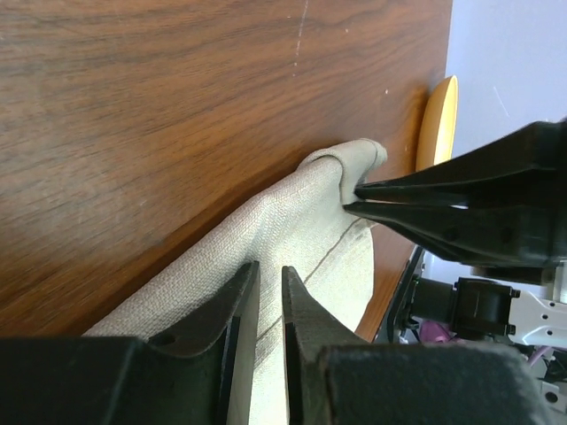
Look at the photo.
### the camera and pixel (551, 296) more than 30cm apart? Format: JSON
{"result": false}

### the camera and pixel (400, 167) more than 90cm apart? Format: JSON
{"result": false}

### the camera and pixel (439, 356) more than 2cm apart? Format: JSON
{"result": true}

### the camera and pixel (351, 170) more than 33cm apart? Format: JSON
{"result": false}

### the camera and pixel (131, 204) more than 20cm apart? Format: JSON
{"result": false}

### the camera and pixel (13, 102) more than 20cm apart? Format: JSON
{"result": false}

